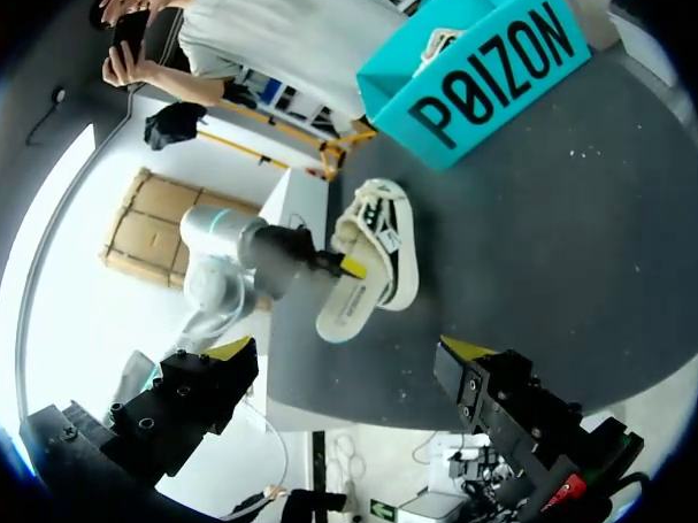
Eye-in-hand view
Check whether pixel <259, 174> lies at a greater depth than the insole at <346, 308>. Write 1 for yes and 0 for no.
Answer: 1
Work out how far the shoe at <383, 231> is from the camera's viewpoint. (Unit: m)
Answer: 0.367 metres
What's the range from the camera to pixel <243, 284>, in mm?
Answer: 427 millimetres
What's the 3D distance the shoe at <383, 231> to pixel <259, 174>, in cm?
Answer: 205.6 centimetres
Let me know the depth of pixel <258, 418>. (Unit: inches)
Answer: 44.7 inches
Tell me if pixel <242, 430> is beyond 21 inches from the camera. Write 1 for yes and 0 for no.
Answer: 1
